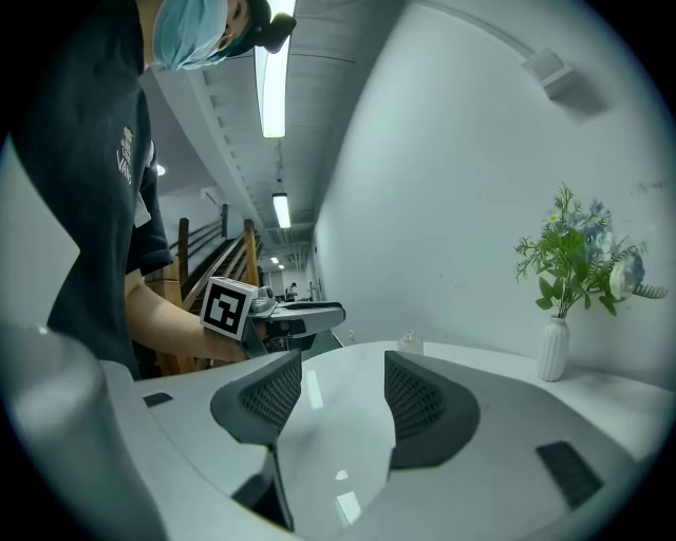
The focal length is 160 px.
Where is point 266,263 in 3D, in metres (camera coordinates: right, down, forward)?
(-2.123, -0.198, 4.510)

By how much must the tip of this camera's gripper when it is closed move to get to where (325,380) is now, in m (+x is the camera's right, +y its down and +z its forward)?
(-0.027, 0.262, 0.292)

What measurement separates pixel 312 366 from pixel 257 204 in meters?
3.607

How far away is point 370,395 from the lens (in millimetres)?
308

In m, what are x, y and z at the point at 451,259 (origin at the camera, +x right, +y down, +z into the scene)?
(0.372, -0.036, 0.456)

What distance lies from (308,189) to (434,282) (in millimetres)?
3105

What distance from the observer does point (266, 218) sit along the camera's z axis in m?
3.903

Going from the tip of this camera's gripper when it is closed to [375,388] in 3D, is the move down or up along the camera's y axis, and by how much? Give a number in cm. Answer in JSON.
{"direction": "down", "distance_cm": 23.6}

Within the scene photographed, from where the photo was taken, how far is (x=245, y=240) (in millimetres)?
3062

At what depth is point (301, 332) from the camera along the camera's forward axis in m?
0.201

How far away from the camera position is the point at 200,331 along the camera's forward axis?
0.179 metres

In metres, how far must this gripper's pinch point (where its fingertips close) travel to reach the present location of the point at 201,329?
0.206

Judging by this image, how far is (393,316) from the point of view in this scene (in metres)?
0.861

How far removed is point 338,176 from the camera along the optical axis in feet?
5.079

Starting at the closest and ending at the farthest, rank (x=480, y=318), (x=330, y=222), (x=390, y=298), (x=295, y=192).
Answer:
(x=480, y=318) → (x=390, y=298) → (x=330, y=222) → (x=295, y=192)

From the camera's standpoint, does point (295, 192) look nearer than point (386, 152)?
No

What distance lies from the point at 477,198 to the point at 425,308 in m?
0.448

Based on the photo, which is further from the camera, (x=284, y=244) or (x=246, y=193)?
(x=284, y=244)

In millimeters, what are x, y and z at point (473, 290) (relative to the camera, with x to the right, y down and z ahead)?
(400, 58, 383)

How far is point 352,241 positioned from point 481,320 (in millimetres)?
1160

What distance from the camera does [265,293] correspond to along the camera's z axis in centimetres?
23.3

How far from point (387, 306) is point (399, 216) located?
1.733 feet

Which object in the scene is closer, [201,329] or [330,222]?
[201,329]

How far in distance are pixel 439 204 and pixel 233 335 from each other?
0.636 meters

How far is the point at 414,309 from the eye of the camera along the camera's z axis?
675 millimetres

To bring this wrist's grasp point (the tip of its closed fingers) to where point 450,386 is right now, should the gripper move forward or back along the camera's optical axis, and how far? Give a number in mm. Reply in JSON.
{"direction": "back", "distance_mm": 54}

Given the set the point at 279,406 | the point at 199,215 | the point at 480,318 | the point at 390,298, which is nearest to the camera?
the point at 279,406
